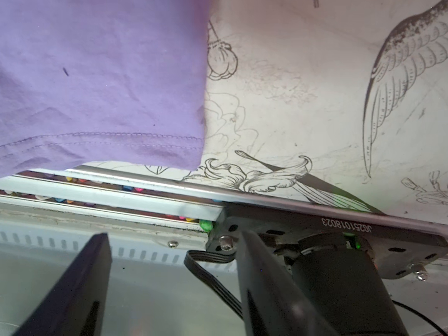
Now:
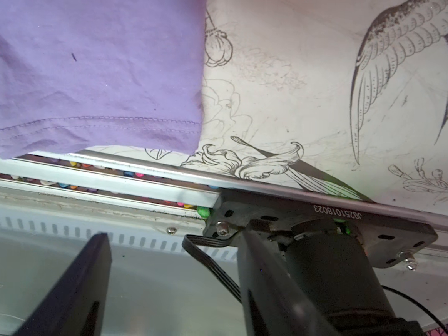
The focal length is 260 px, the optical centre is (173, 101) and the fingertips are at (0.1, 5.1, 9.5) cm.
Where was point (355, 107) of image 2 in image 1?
[368, 121]
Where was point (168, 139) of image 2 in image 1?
[168, 156]
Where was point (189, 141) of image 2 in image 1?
[191, 158]
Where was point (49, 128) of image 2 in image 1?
[41, 145]
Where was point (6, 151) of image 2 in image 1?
out of view
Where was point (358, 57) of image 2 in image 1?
[374, 69]
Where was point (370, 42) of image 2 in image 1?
[388, 53]
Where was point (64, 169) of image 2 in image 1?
[59, 184]
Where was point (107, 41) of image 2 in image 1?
[102, 55]
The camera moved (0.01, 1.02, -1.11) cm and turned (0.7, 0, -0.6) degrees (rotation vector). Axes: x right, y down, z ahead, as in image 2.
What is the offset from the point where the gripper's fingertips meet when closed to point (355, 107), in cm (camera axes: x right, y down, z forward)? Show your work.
Match in image 1: (368, 121)
Lens distortion: small
Corrected for the turn = (368, 121) rotated by (-0.7, 0, 0.6) degrees = (368, 126)
Disparity in y = 126 - 107 = 19 px
Pixels from centre = 126 - 101 = 25 px
Depth = (focal length * move down - pixels from centre * move ahead) / disparity = (260 * 1.02 - 25 * (-1.11)) / 19 = (265.2 - (-27.75)) / 19 = 292.95 / 19 = 15.4 cm
Right of the camera = (x - centre x) * depth / focal length = (355 - 173) * 15.4 / 260 = 10.8 cm
Down from the camera = (y - centre y) * depth / focal length = (107 - 101) * 15.4 / 260 = 0.4 cm
Offset = (right, down, depth) - fingertips = (10.8, 0.4, 15.4) - (0.1, 5.1, 9.5) = (10.7, -4.7, 5.9) cm
Would closing now pinch that exact spot? no
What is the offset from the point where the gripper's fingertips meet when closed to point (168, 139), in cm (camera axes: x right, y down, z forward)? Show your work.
Match in image 1: (168, 156)
Lens distortion: small
Corrected for the turn = (168, 156) rotated by (-0.7, 0, 0.6) degrees = (167, 159)
Disparity in y = 159 - 139 = 20 px
Pixels from centre = 159 - 101 = 58 px
Depth = (focal length * move down - pixels from centre * move ahead) / disparity = (260 * 1.02 - 58 * (-1.11)) / 20 = (265.2 - (-64.38)) / 20 = 329.58 / 20 = 16.5 cm
Right of the camera ≈ -0.3 cm
Down from the camera ≈ 2.2 cm
Offset = (right, down, depth) - fingertips = (-0.3, 2.2, 16.5) - (0.1, 5.1, 9.5) = (-0.4, -2.9, 7.0) cm
Would closing now pinch that exact spot? no
